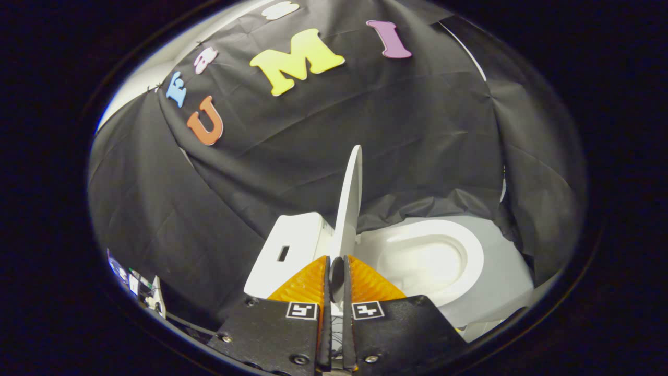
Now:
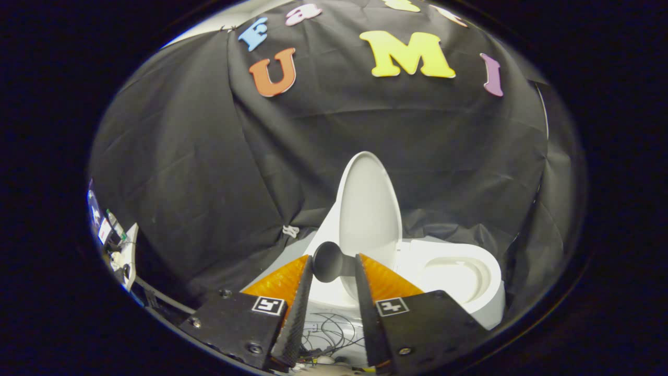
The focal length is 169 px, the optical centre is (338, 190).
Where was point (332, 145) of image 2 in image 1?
[276, 168]
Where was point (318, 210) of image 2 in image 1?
hidden
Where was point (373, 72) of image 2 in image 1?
[273, 93]
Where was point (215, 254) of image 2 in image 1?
[227, 288]
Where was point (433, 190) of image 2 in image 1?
[387, 174]
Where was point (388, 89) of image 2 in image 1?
[293, 102]
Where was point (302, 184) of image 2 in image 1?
[272, 208]
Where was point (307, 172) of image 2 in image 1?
[270, 196]
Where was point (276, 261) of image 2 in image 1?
hidden
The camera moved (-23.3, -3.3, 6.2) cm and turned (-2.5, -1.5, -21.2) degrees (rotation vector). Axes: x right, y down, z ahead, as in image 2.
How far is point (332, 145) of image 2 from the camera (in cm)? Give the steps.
Same point in image 1: (276, 168)
Lens distortion: too large to triangulate
Depth by eye ≈ 92.5 cm
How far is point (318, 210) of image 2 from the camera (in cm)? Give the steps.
Same point in image 1: hidden, so can't triangulate
Depth by eye ≈ 126.4 cm
